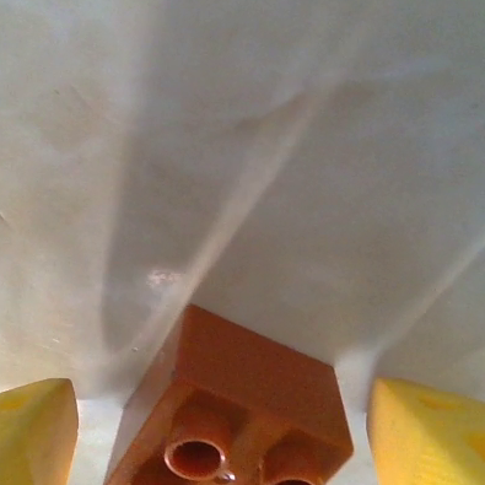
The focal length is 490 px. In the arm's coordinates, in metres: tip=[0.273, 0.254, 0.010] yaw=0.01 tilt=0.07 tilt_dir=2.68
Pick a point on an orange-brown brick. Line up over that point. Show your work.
Orange-brown brick: at (232, 405)
Where the gripper would land: (223, 402)
Gap right in the image ~ 0.003 m
Gap up in the image ~ 0.013 m
Image right, in the arm's axes = (cos(yaw), sin(yaw)) = (cos(0.01), sin(0.01)) = (1.000, 0.010)
Image up, in the arm's axes = (-sin(yaw), cos(yaw)) = (-0.010, 1.000)
Move = gap right * image right + gap up * image up = 0.003 * (1.000, 0.010) + 0.013 * (-0.010, 1.000) = (0.003, 0.013) m
New position = tip + move = (0.273, 0.254) + (0.003, 0.013) = (0.276, 0.267) m
Length of the move = sqrt(0.003**2 + 0.013**2) = 0.013 m
Already lined up (within 0.02 m)? 0.013 < 0.02, so yes
